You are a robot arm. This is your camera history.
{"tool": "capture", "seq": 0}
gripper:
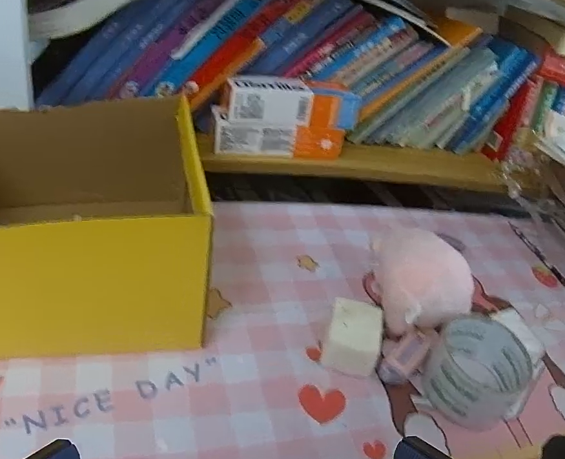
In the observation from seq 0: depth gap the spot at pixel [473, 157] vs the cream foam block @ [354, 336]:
335 millimetres
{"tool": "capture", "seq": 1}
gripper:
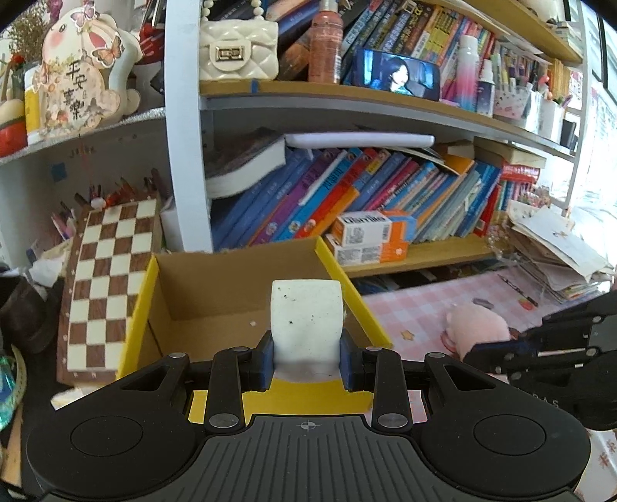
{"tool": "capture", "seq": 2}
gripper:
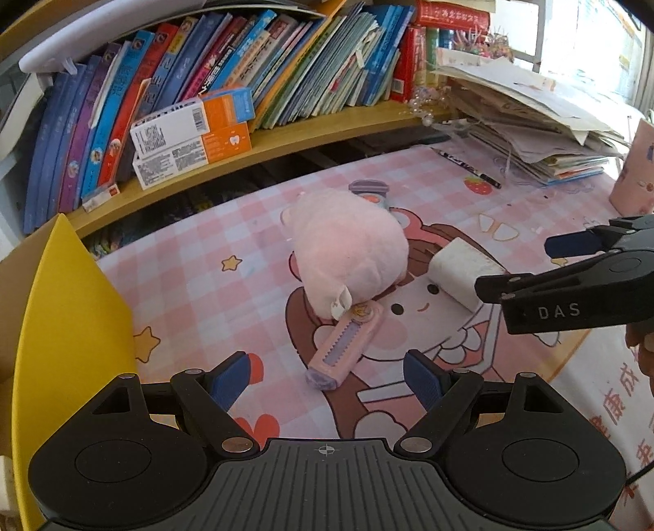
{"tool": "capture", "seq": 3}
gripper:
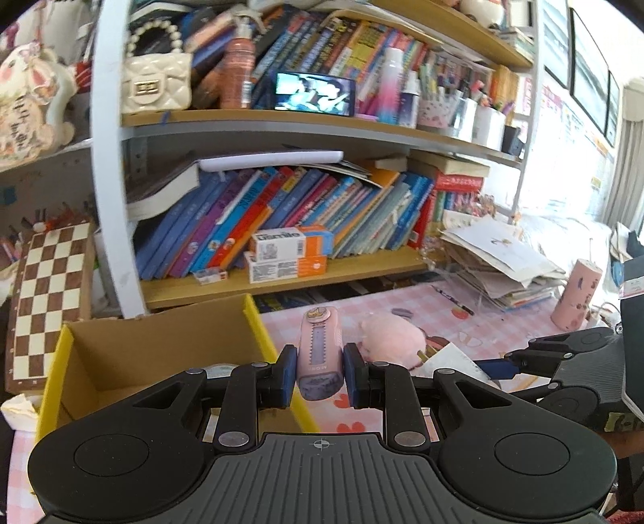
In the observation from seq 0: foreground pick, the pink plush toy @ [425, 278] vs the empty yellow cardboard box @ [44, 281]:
the empty yellow cardboard box
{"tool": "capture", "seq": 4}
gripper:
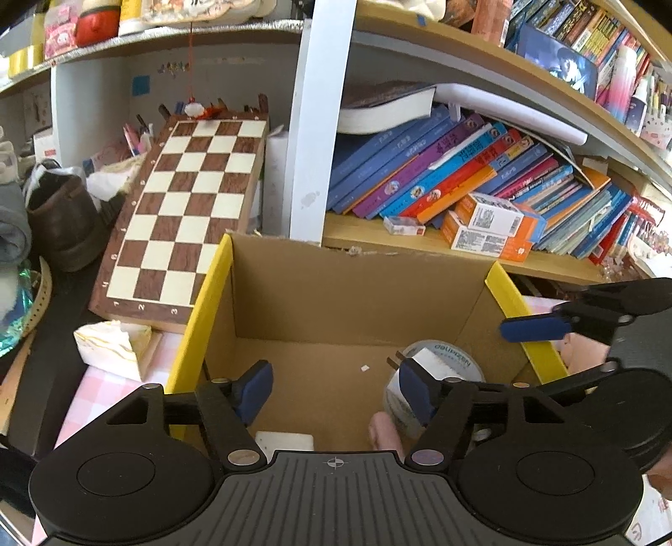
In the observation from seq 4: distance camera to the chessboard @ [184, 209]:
289 millimetres
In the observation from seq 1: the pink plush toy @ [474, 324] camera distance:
331 millimetres
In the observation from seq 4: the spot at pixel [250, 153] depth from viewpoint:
327 millimetres
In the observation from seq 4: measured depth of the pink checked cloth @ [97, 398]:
209 millimetres
